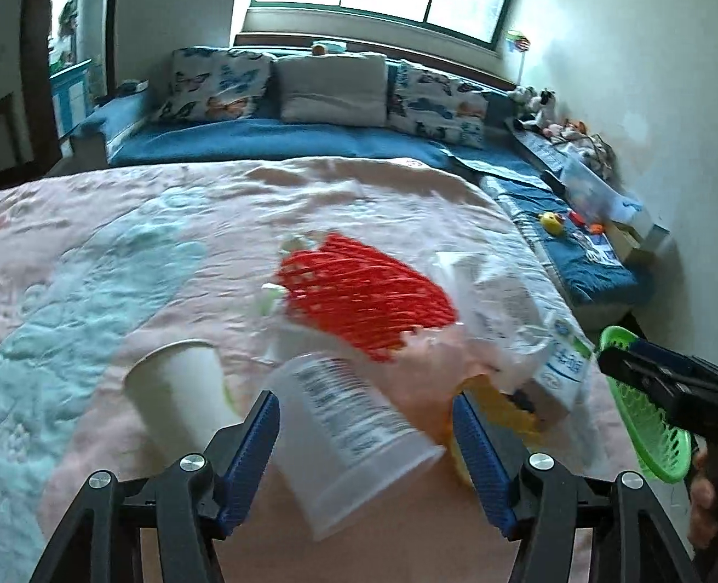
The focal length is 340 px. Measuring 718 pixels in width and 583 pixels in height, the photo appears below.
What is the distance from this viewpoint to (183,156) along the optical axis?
1.142 metres

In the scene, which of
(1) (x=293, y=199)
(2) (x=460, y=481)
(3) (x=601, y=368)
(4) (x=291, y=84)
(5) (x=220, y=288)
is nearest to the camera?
(3) (x=601, y=368)

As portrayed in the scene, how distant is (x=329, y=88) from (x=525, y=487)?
6.250ft

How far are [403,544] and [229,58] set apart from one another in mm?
1955

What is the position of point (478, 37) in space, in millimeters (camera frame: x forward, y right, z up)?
(2151, 1007, 2202)

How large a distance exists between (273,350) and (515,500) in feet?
0.755

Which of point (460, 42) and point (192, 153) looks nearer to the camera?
point (192, 153)

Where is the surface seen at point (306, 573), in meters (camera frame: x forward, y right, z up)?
(0.155, -0.034, -0.175)

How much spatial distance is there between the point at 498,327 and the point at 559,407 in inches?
3.56

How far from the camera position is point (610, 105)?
1.313 metres

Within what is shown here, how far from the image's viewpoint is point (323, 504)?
135mm

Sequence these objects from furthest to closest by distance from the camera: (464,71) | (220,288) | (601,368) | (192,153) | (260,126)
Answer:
(464,71) → (260,126) → (192,153) → (220,288) → (601,368)

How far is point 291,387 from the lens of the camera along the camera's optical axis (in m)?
0.176

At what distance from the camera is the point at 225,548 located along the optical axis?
15.6 centimetres

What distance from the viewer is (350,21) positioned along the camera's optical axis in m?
1.898

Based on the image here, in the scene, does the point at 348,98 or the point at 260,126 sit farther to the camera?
the point at 348,98

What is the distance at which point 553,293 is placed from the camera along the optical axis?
1.339ft

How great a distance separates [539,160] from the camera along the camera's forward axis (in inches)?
67.18

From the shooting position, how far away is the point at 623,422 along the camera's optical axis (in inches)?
10.76

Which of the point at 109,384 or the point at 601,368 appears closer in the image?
the point at 601,368

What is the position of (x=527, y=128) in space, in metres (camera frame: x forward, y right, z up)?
(1.808, 1.080, 1.070)

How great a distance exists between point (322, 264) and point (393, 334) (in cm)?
6.6

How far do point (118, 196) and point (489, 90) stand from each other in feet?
7.209
